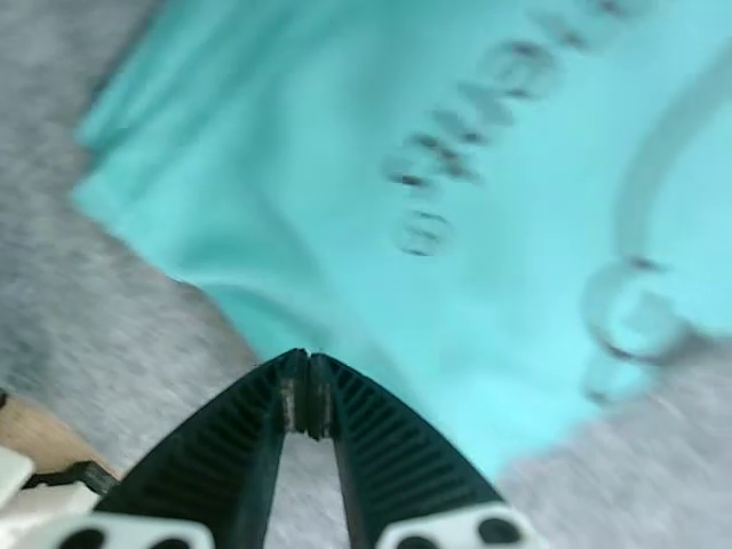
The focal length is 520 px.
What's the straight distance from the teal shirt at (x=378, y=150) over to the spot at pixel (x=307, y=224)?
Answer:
1.3 in
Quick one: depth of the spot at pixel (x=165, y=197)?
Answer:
6.6 in
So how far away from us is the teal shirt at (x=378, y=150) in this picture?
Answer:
6.5 in
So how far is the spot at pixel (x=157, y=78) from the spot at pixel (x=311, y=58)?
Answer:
1.9 in
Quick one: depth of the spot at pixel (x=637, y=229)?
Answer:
6.8 in
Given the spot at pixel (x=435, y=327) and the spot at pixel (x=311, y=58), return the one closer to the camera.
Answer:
The spot at pixel (x=311, y=58)
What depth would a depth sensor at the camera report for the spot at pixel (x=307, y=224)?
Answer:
6.8 in
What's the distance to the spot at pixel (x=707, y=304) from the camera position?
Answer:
7.1 in
